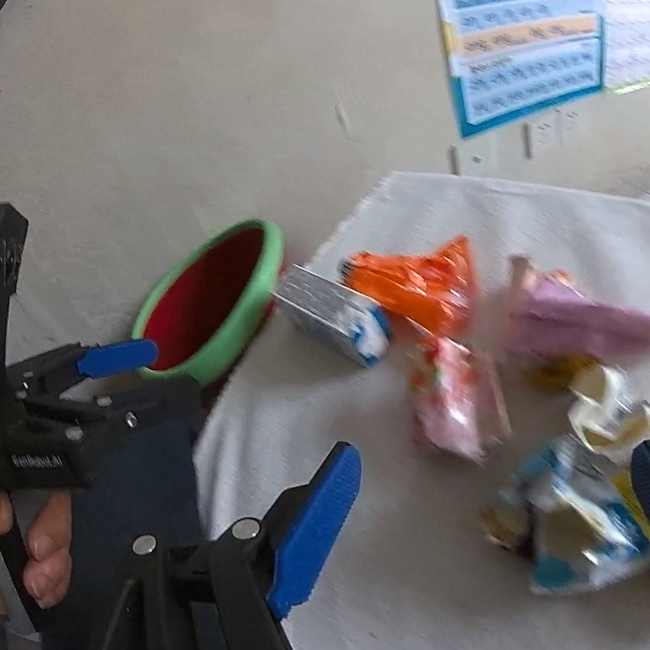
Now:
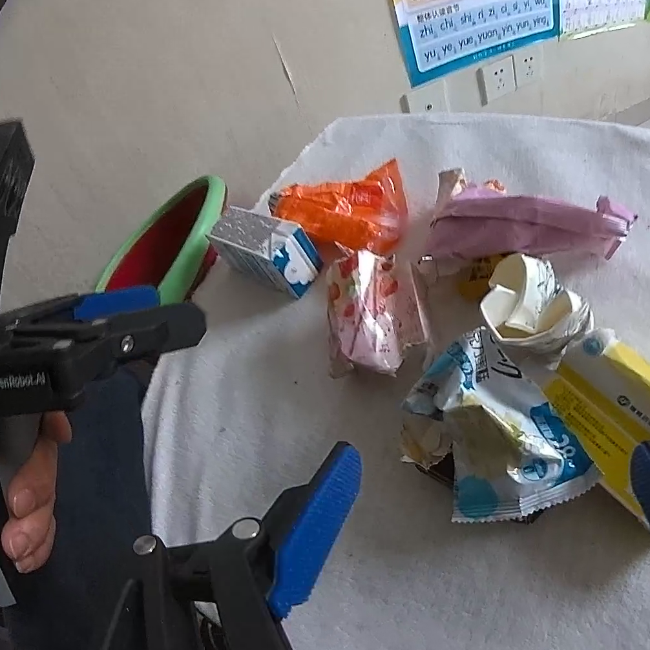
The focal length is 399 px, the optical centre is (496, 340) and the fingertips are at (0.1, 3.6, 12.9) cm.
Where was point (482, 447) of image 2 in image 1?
[563, 533]
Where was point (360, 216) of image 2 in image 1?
[433, 294]
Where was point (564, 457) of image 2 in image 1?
[630, 542]
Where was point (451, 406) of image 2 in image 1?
[544, 502]
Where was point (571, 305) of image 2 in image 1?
[648, 421]
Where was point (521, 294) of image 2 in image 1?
[603, 405]
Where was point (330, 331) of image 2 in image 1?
[411, 413]
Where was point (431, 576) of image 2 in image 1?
[502, 634]
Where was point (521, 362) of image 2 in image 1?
[600, 463]
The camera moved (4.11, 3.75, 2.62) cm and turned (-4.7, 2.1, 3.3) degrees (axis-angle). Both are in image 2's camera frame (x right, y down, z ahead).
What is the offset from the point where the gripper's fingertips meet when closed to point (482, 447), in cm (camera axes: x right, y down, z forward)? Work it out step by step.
In image 1: (563, 533)
Lens distortion: too large to triangulate
Estimated depth ≈ 17.6 cm
Right of the camera = (x - centre x) · depth / focal length = (482 - 496) · 17.6 / 399 = -0.6 cm
Down from the camera = (y - centre y) · depth / focal length = (447 - 340) · 17.6 / 399 = 4.7 cm
Offset = (right, down, depth) - fingertips = (-0.6, 4.7, 17.6) - (0.1, 3.6, 12.9) = (-0.7, 1.1, 4.7) cm
Between the fingers? no
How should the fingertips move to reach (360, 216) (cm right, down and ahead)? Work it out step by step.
In image 1: (433, 294)
Lens distortion: too large to triangulate
Estimated depth ≈ 29.3 cm
Right of the camera ≈ -10.7 cm
Down from the camera ≈ -9.8 cm
Offset = (right, down, depth) - fingertips = (-10.7, -9.8, 29.3) - (0.1, 3.6, 12.9) = (-10.8, -13.4, 16.4) cm
Between the fingers? no
